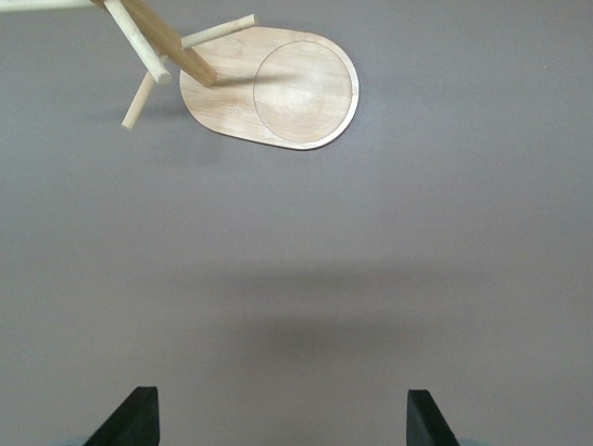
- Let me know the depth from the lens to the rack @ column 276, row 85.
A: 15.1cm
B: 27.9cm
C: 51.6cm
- C
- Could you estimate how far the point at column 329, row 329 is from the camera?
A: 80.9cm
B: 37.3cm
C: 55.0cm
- C
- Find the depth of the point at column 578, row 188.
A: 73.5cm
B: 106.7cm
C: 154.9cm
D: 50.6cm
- D
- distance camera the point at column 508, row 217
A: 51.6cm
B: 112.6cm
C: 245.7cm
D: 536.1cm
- A
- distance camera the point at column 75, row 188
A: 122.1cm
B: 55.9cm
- B
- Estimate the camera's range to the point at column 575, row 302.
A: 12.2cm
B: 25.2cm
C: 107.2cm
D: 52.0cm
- D
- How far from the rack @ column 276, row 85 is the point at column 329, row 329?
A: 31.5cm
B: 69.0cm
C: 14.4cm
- A
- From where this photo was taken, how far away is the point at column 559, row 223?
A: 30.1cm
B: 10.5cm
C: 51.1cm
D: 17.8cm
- C
